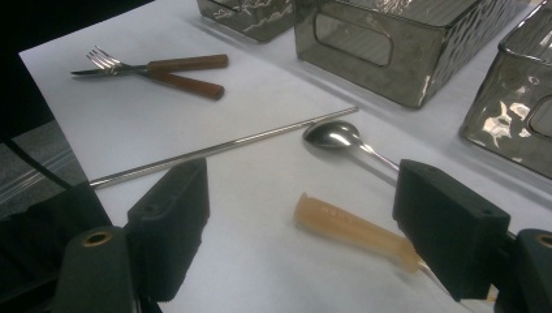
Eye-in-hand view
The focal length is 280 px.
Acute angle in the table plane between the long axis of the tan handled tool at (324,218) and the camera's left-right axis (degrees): 27°
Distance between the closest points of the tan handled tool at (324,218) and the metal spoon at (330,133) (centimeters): 5.5 centimetres
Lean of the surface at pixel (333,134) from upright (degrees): 81°
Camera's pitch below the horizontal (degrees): 50°
